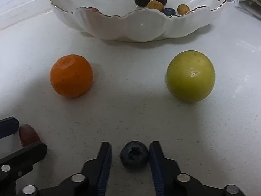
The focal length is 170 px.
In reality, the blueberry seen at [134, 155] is 2 cm wide.
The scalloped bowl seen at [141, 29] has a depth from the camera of 16 cm.
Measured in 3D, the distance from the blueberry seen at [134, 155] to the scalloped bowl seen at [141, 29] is 12 cm.
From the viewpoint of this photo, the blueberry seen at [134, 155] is 12 cm away.
